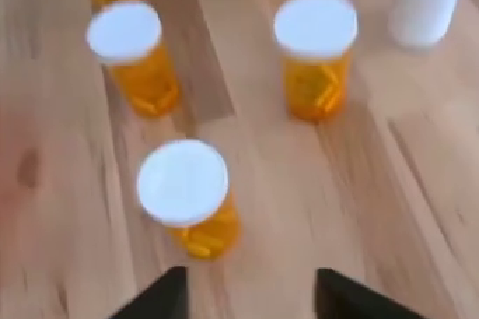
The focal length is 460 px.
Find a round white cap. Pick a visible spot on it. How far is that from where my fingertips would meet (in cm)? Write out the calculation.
Where the fingertips would meet: pixel (256, 284), depth ≈ 10.9 cm
Round white cap: pixel (125, 25), depth ≈ 27.1 cm
Forward = object depth − fingertip depth = 27.1 − 10.9 = 16.2 cm
Right of the fingertips ≈ -6.3 cm
Down from the fingertips ≈ -12.7 cm
Distance = √(forward² + right² + down²) = √(16.2² + (-6.3)² + (-12.7)²) = 21.5 cm
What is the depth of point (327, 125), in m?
0.292
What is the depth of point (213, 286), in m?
0.263
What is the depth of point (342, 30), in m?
0.239
